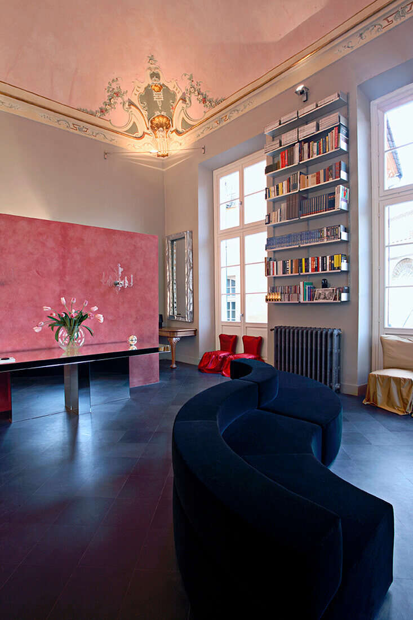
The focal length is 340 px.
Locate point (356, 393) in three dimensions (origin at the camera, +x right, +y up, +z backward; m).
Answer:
(1.91, -1.06, -4.27)

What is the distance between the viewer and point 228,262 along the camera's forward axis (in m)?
6.70

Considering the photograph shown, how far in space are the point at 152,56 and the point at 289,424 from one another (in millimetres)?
6195

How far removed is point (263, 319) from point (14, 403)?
13.0 ft

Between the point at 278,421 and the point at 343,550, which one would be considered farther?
the point at 278,421

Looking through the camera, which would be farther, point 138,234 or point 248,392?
point 138,234

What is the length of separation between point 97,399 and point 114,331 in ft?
3.68

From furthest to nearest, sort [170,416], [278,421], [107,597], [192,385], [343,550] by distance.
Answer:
[192,385], [170,416], [278,421], [107,597], [343,550]

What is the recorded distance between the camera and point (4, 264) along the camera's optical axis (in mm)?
3998

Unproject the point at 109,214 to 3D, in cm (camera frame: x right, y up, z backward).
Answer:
(-194, 190, -670)

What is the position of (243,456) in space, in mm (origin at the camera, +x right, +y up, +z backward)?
(199, -786, -1803)

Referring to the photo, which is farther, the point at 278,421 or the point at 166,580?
the point at 278,421

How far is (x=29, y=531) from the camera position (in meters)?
1.76

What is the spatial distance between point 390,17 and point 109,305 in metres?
4.87

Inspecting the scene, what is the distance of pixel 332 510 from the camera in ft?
4.09

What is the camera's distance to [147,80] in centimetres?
606

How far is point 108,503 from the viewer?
200 centimetres

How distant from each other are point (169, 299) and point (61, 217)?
265cm

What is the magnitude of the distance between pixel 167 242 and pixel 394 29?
4.97 m

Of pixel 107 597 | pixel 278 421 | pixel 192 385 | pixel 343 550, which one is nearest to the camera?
pixel 343 550

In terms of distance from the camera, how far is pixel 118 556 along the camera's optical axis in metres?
1.56

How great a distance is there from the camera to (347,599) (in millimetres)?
1036

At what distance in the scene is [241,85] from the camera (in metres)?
5.48
